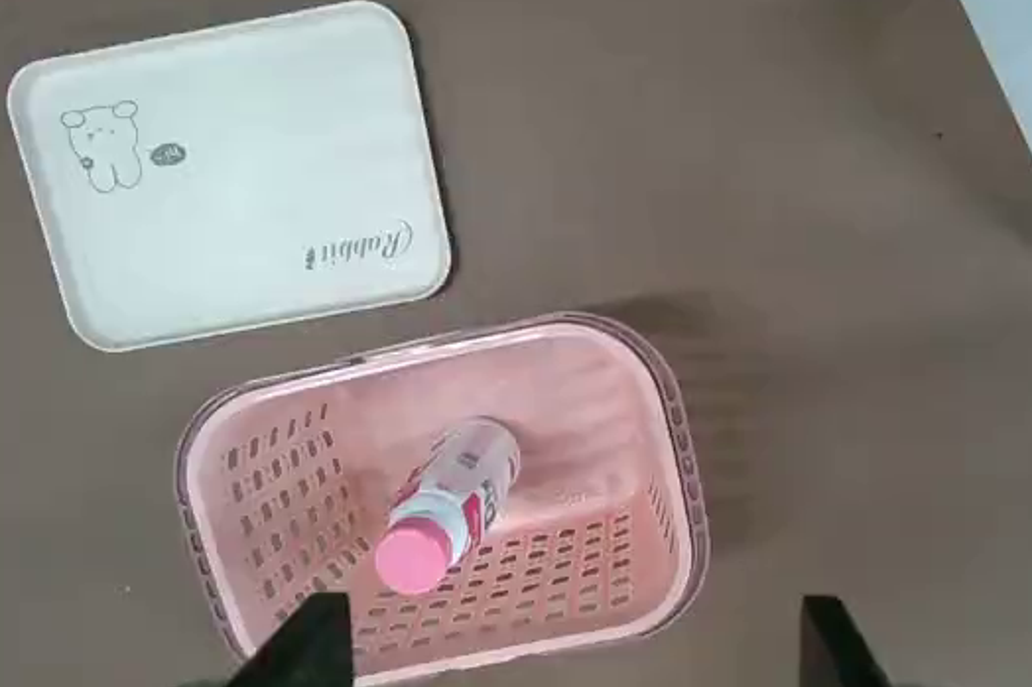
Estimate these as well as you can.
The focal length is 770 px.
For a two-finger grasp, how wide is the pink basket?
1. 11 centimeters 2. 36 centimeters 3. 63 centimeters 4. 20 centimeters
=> 4
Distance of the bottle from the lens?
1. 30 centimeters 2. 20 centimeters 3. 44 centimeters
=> 3
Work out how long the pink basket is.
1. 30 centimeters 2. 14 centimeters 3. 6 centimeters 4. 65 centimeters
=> 1
